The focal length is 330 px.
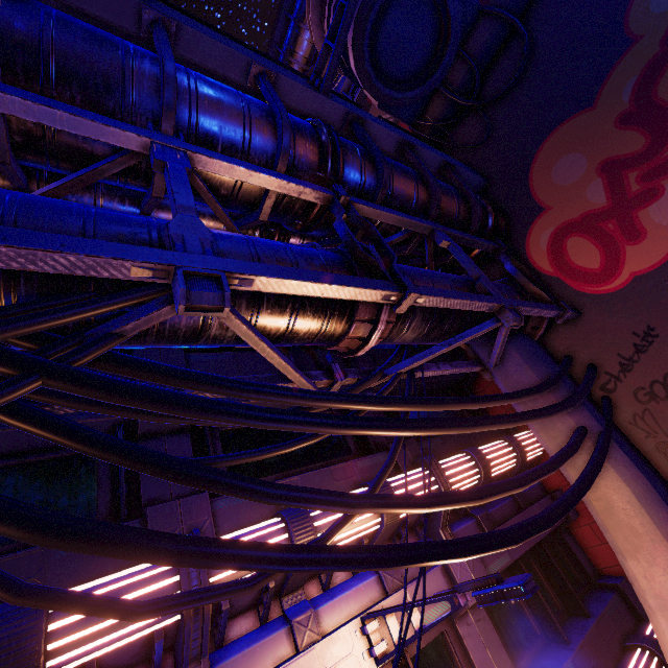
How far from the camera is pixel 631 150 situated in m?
6.98

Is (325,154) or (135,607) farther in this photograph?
(325,154)

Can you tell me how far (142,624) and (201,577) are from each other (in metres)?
0.71

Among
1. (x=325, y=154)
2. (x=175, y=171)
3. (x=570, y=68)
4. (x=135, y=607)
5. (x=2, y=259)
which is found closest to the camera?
(x=2, y=259)

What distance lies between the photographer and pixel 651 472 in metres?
5.91

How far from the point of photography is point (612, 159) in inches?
285

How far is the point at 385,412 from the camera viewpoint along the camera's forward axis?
9.40 m

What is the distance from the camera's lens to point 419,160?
720cm

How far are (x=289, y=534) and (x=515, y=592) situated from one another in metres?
3.09

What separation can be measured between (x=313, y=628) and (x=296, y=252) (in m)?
5.62

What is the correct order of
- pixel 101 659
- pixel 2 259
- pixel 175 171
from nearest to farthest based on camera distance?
pixel 2 259, pixel 175 171, pixel 101 659

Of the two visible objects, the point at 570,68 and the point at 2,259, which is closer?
the point at 2,259

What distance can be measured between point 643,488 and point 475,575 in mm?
3393

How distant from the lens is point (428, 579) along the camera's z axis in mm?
6258

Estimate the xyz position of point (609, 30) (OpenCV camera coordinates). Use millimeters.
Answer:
(6015, -6631, 7305)

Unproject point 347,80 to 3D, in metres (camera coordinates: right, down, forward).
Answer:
(1.20, -23.27, 30.70)

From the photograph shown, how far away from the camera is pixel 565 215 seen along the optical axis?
26.1ft

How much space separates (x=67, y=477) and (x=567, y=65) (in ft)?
43.9

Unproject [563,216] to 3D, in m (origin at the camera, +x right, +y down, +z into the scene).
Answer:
(5.48, -2.81, 7.98)

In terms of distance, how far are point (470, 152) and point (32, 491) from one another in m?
12.6

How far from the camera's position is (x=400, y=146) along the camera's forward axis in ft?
24.4

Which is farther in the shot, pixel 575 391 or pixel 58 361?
pixel 575 391

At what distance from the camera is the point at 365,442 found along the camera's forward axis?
8.39 m
